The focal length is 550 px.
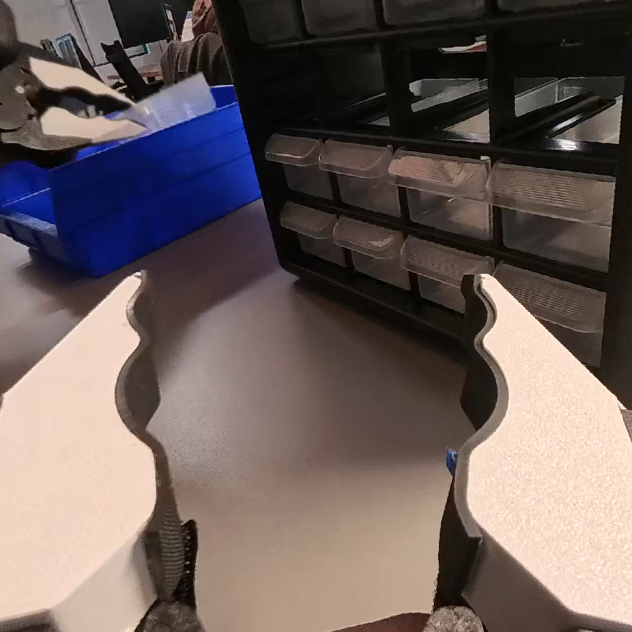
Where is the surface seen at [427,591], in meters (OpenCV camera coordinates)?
(0.038, 0.095, 0.186)

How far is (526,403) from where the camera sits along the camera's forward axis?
0.092m

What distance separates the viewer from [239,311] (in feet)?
1.278

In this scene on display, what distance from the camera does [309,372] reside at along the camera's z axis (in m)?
0.310

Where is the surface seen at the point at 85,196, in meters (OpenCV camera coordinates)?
(-0.192, -0.098, 0.462)

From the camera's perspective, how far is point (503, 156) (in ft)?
0.731

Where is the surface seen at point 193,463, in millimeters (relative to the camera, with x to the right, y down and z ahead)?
(-59, 72, 264)

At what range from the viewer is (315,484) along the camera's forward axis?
0.238 m

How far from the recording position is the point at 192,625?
5.9cm

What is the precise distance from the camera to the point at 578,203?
0.196 m

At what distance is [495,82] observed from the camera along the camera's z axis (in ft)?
0.704

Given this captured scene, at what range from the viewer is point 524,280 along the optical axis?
0.238m
